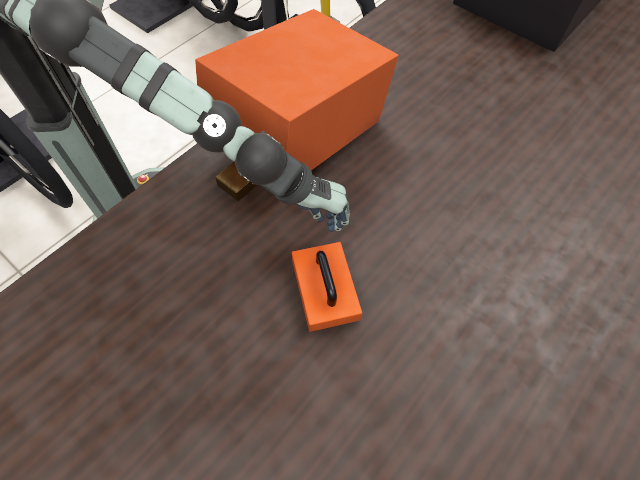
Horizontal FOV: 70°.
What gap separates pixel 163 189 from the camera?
2.987ft

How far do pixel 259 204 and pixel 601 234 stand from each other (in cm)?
66.4

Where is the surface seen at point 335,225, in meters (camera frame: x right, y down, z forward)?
(0.026, -0.025, 0.778)

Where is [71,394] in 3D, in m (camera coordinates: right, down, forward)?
(-0.387, 0.241, 0.711)

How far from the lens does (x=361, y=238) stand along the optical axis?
2.833 feet

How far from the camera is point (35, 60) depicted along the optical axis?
106.7cm

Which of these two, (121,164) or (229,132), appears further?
(121,164)

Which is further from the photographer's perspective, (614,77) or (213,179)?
(614,77)

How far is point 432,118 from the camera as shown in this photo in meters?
1.024

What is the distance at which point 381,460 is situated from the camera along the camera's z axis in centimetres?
67.4

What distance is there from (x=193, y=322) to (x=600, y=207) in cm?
81.2

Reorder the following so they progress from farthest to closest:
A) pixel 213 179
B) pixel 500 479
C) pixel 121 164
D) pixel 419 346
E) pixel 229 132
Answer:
pixel 121 164, pixel 213 179, pixel 419 346, pixel 500 479, pixel 229 132

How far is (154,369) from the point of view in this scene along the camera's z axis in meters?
0.733

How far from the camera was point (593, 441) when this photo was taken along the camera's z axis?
69.3 centimetres

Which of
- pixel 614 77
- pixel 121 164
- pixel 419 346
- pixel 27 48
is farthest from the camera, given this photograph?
pixel 121 164

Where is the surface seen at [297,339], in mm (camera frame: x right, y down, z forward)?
(-38, 166, 763)

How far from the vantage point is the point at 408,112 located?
1.031 meters

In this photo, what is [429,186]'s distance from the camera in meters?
0.928

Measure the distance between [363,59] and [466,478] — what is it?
727mm

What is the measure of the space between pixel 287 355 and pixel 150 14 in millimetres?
2691

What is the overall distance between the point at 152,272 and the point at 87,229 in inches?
6.44

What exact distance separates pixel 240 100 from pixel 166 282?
34.2 cm

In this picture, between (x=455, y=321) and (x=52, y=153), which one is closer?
(x=455, y=321)
